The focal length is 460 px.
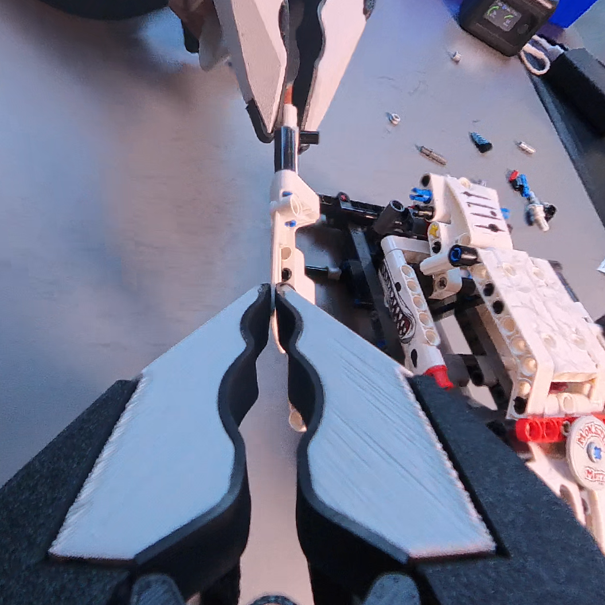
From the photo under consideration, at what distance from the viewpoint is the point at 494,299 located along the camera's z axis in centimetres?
17.2

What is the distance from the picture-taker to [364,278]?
247 mm

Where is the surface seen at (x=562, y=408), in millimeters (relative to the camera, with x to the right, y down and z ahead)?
(89, 38, 162)

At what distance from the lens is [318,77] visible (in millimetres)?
182

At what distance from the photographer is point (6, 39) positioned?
242 mm

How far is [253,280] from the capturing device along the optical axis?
0.767 ft

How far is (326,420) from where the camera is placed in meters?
0.09

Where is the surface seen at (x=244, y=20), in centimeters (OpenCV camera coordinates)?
(-2.1, -9.9, 17.1)

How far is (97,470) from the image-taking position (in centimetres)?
7.2

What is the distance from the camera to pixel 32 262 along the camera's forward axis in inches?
7.39

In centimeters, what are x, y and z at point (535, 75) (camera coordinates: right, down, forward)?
(25.8, -24.8, 55.4)

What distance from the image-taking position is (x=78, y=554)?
0.195ft
